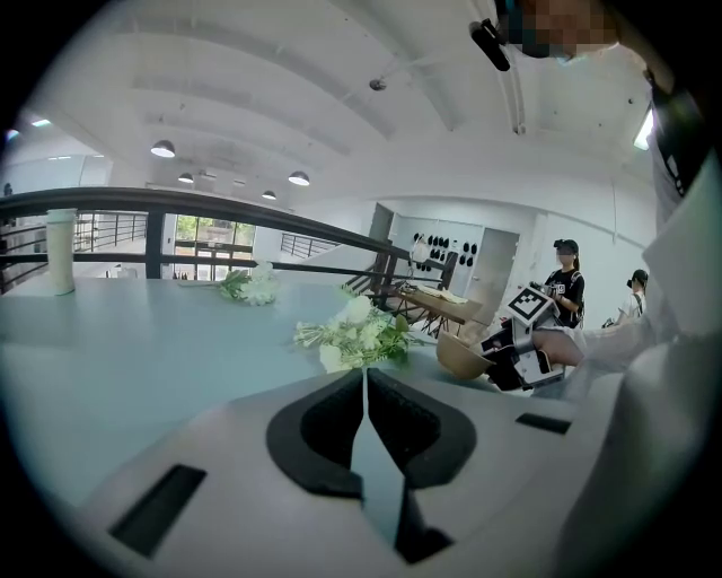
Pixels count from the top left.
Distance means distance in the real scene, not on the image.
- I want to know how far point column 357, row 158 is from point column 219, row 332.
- 4.93 m
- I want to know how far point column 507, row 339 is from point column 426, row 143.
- 3.92 m
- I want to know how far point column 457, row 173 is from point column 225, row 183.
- 6.35 m
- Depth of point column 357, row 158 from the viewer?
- 3.80 m
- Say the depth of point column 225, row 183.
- 4.04 m
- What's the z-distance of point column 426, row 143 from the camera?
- 2.64 m
